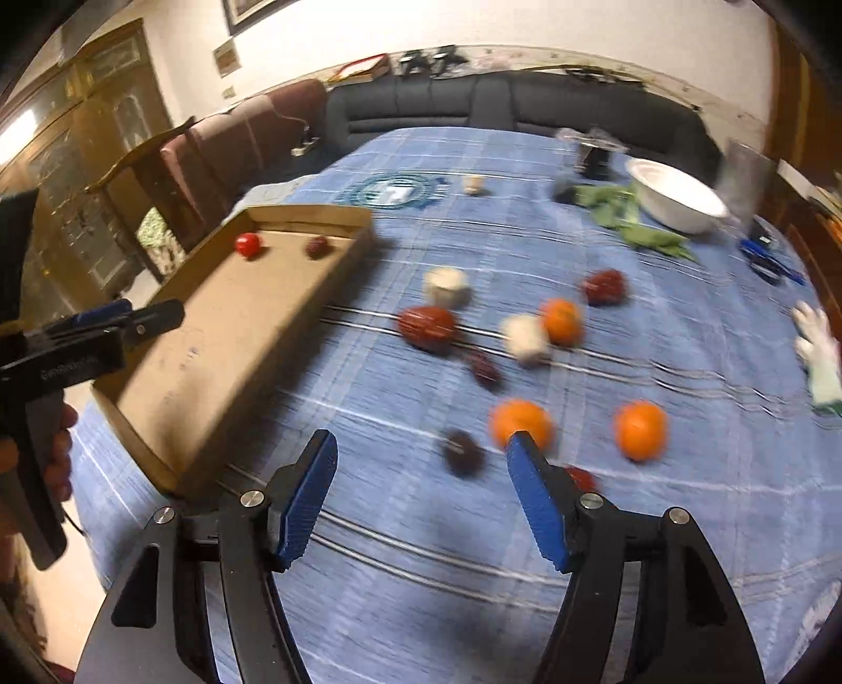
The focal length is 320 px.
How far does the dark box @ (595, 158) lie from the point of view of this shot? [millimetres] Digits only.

353

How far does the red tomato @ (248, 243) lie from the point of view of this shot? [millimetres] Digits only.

312

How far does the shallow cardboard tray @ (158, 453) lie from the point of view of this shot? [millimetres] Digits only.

191

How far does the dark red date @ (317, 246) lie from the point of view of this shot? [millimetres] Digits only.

303

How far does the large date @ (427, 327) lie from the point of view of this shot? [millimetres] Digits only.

213

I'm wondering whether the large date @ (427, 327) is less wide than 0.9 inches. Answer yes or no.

No.

